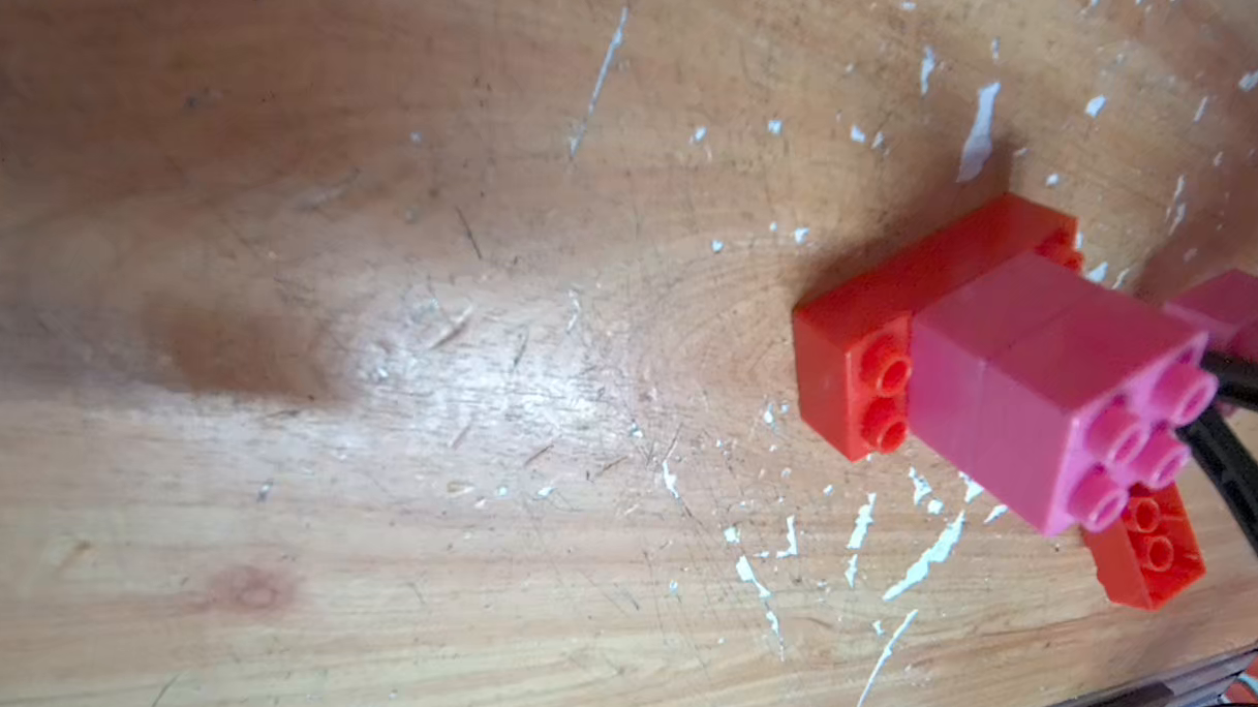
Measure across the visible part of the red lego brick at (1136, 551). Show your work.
True span ≈ 3.9 cm
Opposite edges: (1095, 568), (1191, 531)
Apparent span = √((1191 - 1095)² + (568 - 531)²) = 103 px
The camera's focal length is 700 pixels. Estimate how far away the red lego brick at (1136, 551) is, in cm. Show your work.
Distance = focal length × true span / apparent span = 700 × 3.9 / 103 = 26.5 cm
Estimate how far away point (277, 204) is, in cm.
9.8
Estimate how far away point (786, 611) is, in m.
0.22
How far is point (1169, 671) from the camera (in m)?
0.49
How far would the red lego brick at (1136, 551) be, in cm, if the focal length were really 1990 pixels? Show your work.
Distance = focal length × true span / apparent span = 1990 × 3.9 / 103 = 75.3 cm
